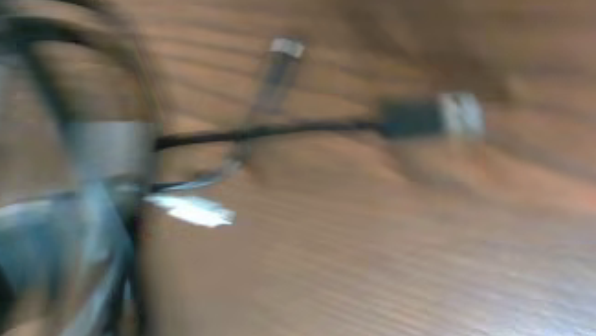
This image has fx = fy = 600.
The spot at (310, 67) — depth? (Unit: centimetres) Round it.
27 cm.
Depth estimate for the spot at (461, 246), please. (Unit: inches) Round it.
9 in.
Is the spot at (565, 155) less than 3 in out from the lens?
No.
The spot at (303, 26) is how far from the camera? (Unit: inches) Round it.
11 in.
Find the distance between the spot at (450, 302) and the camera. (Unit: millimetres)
217 mm.
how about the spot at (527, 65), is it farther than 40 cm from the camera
No.
